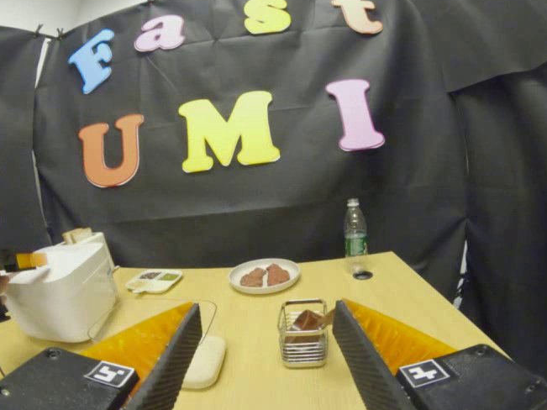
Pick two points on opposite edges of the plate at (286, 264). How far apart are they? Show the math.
True size: about 20.1 cm
Opposite edges: (228, 280), (299, 272)
Size in pixels = sqrt((299 - 228)^2 + (280 - 272)^2) = 71 px
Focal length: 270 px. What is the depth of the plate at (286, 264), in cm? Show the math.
Depth = focal length * true size / size in pixels = 270 * 20.1 / 71 = 76.4 cm
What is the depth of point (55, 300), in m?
0.36
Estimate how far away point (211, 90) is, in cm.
94.0
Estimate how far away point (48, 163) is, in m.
0.92
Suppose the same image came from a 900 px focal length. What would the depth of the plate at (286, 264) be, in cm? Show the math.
Depth = focal length * true size / size in pixels = 900 * 20.1 / 71 = 254.8 cm
